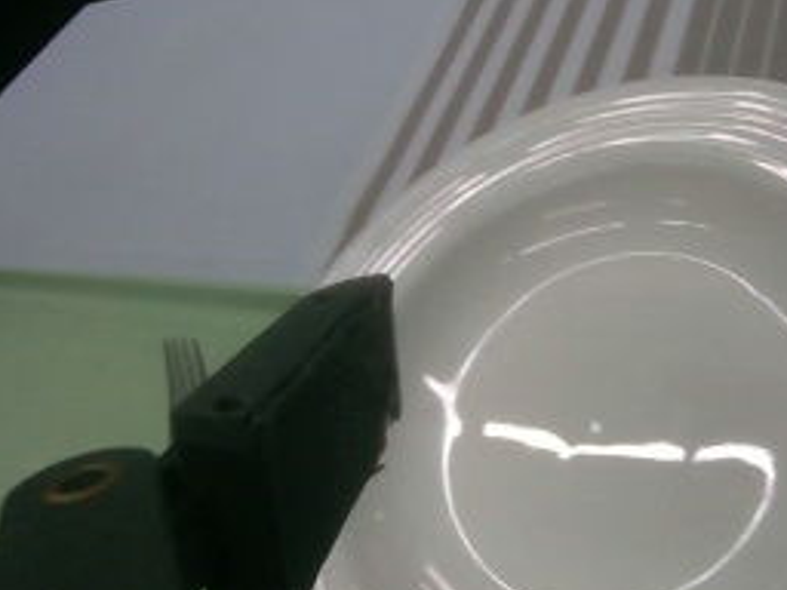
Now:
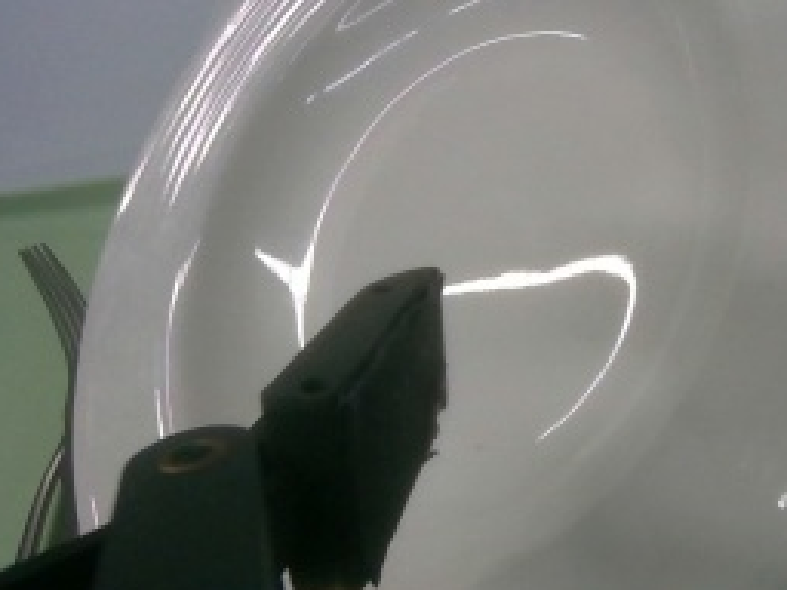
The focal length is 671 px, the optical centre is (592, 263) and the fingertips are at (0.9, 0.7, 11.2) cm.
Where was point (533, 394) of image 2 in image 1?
[668, 559]
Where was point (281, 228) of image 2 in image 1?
[434, 364]
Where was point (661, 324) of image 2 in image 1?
out of view
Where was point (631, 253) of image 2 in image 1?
[767, 444]
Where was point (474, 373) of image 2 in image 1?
[607, 532]
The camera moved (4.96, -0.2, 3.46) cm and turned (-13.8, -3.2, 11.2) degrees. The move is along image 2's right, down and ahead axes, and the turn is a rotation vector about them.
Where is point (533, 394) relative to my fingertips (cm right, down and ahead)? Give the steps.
Match in image 1: (668, 559)
Lens distortion: small
Without the rotation = (668, 559) rotated by (13.8, 3.2, -11.2) degrees = (737, 362)
Parallax in x = 737 - 533 = 204 px
Pixels from centre = 737 - 592 = 145 px
Depth = (focal length × move right - pixels from centre × move ahead) / parallax = (671 × 4.96 - 145 × 3.46) / 204 = (3328.16 - 501.7) / 204 = 2826.46 / 204 = 13.9 cm
Right of the camera = (x - centre x) × depth / focal length = (533 - 592) × 13.9 / 671 = -1.2 cm
Down from the camera = (y - centre y) × depth / focal length = (394 - 263) × 13.9 / 671 = 2.7 cm
Offset = (right, down, depth) - fingertips = (-1.2, 2.7, 13.9) - (0.9, 0.7, 11.2) = (-2.1, 2.0, 2.7) cm
Is that point where the fingertips would close? no
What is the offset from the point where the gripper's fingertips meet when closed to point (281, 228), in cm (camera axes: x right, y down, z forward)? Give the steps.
Match in image 1: (434, 364)
Lens distortion: small
Without the rotation = (434, 364) rotated by (13.8, 3.2, -11.2) degrees = (481, 227)
Parallax in x = 481 - 281 = 200 px
Pixels from centre = 481 - 592 = -111 px
Depth = (focal length × move right - pixels from centre × move ahead) / parallax = (671 × 4.96 - (-111) × 3.46) / 200 = (3328.16 - (-384.06)) / 200 = 3712.22 / 200 = 18.6 cm
Right of the camera = (x - centre x) × depth / focal length = (281 - 592) × 18.6 / 671 = -8.6 cm
Down from the camera = (y - centre y) × depth / focal length = (228 - 263) × 18.6 / 671 = -1.0 cm
Offset = (right, down, depth) - fingertips = (-8.6, -1.0, 18.6) - (0.9, 0.7, 11.2) = (-9.5, -1.7, 7.4) cm
Is that point where the fingertips would close? no
